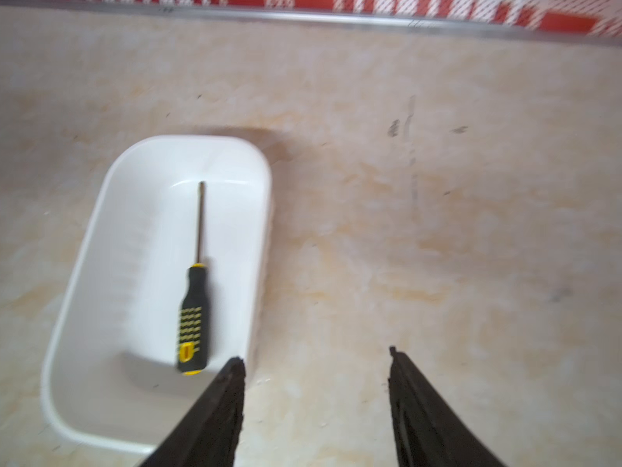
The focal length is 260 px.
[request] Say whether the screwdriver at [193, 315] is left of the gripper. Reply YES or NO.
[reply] YES
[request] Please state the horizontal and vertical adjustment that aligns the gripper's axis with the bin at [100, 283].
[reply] 19.5 cm left and 6.0 cm down
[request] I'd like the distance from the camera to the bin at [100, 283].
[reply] 24.2 cm
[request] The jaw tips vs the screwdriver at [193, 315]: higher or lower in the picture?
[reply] lower
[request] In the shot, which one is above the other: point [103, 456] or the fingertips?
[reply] the fingertips
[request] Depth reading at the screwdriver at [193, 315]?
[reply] 25.5 cm
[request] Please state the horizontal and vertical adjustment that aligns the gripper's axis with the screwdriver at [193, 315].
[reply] 11.4 cm left and 9.4 cm down
